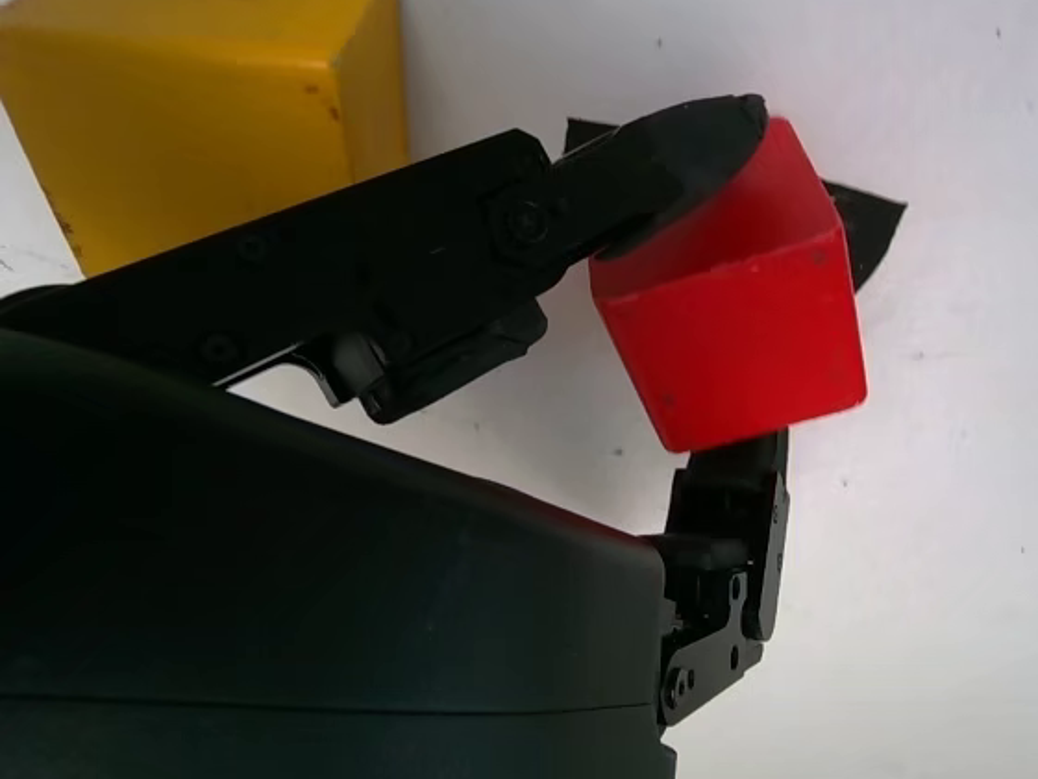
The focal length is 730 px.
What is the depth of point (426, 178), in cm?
8.5
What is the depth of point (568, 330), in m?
0.201
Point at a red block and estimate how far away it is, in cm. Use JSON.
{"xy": [729, 313], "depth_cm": 13.3}
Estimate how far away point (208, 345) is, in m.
0.072
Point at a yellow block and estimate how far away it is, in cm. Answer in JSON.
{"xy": [191, 91], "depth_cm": 10.6}
